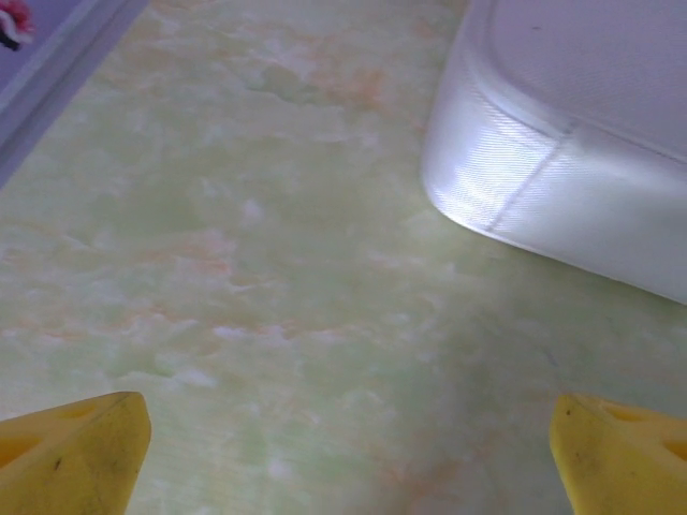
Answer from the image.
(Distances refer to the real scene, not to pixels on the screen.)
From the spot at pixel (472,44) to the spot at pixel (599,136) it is 6.5 centimeters.
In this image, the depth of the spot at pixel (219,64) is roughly 28.3 centimeters.
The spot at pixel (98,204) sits 23.1 centimeters from the camera.
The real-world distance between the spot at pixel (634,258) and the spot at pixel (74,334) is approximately 28.2 centimeters.
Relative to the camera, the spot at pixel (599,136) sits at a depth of 16.8 centimeters.
